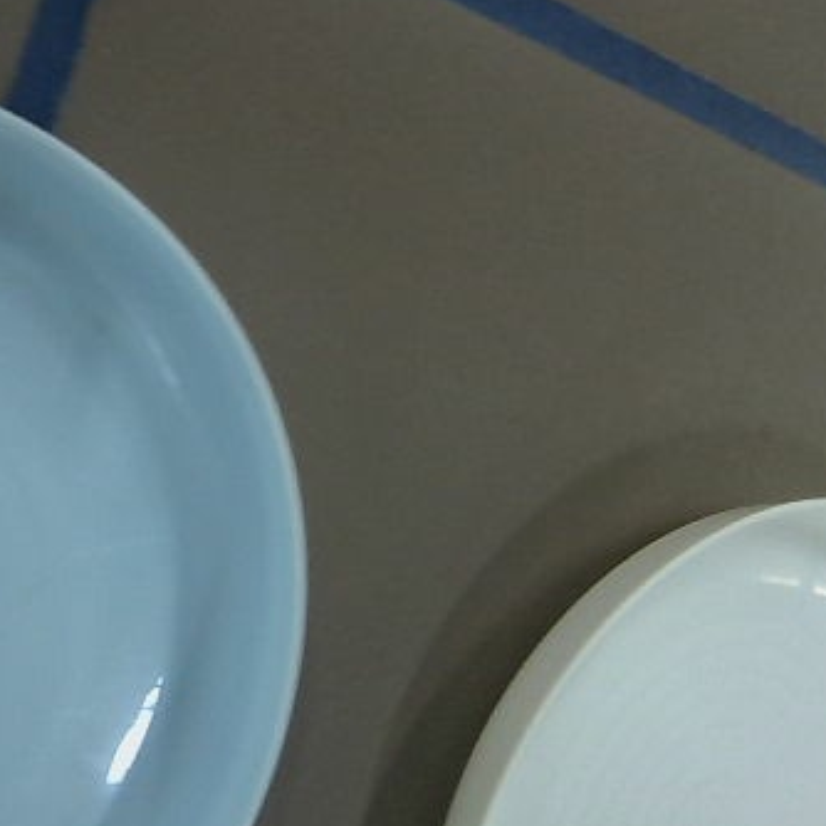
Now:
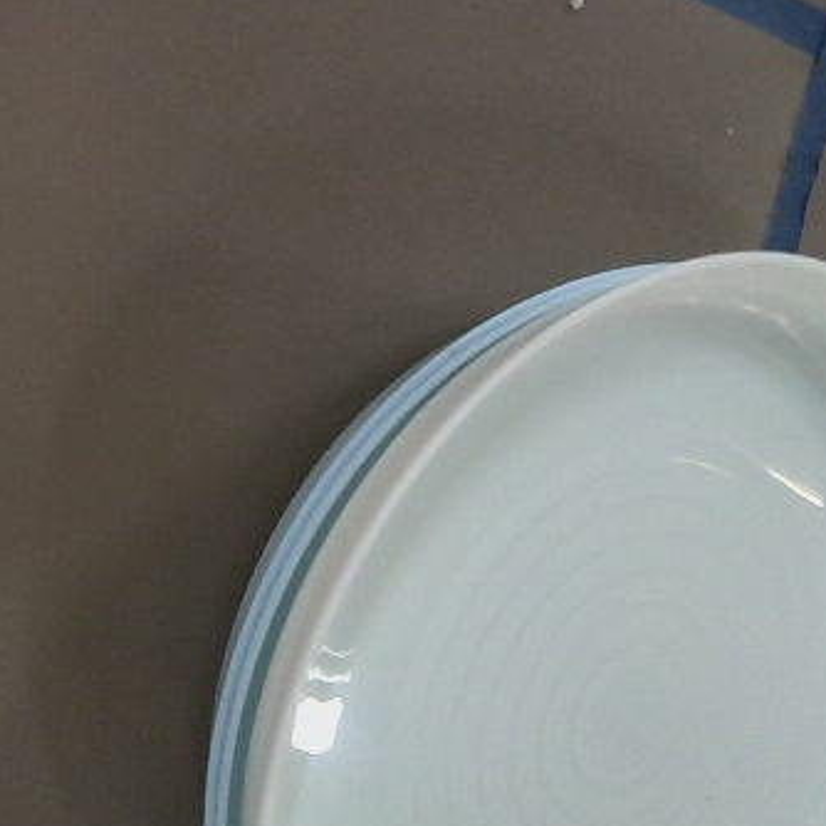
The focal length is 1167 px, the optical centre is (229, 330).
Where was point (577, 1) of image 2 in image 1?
out of view
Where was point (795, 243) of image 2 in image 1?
[68, 67]
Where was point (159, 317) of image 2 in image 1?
out of view
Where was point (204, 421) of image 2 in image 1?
out of view
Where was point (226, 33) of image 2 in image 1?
out of view
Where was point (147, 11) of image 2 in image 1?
out of view
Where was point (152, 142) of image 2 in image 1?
out of view
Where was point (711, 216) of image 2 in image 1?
out of view
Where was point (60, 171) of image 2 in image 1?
out of view
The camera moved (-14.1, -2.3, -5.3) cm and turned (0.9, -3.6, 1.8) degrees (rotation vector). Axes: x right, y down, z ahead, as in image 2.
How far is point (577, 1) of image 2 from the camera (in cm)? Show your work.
Match in image 1: out of view, so can't triangulate
Depth: about 23.0 cm
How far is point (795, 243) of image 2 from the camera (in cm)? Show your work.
Match in image 1: (68, 67)
Lens distortion: small
Corrected for the turn = (68, 67) rotated by (-0.9, 3.6, -1.8) degrees = (135, 92)
Shift in x = 135 - 795 = -660 px
Pixels from centre = 135 - 229 = -94 px
Depth = (focal length * move right - pixels from centre * move ahead) / shift = (1167 * (-14.1) - (-94) * (-5.3)) / (-660) = (-16454.7 - 498.2) / (-660) = -16952.9 / (-660) = 25.7 cm
